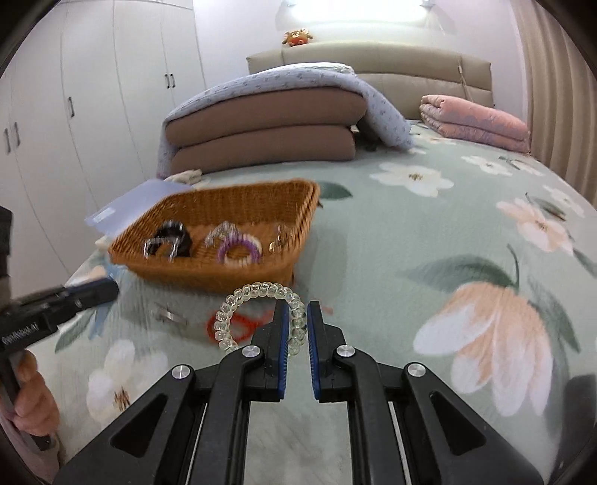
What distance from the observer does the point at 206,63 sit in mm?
1443

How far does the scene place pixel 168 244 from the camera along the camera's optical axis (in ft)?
0.941

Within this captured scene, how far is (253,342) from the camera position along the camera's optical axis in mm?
88

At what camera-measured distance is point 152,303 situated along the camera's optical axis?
248 mm

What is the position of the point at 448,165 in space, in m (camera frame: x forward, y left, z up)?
(0.512, -0.425, 0.232)

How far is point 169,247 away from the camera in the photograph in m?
0.284

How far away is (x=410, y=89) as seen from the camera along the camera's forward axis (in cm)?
114.4

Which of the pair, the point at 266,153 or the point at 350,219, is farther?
the point at 266,153

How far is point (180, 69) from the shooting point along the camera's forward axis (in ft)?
4.038

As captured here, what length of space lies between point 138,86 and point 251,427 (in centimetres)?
174.5

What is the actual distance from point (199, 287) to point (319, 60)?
1.668m

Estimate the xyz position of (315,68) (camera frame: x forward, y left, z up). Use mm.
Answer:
(877, -89, 893)

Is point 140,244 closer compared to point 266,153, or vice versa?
point 140,244

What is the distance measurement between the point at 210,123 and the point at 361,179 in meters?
0.470

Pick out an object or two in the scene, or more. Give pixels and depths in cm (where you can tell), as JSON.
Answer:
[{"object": "purple spiral tie", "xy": [239, 248]}, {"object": "red cord bracelet", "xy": [239, 327]}, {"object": "clear spiral hair tie", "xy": [261, 313]}, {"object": "bed", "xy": [410, 239], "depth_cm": 28.1}]

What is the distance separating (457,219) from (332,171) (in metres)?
0.311

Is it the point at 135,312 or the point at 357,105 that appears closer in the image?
the point at 135,312

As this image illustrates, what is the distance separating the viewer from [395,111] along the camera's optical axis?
0.531 meters
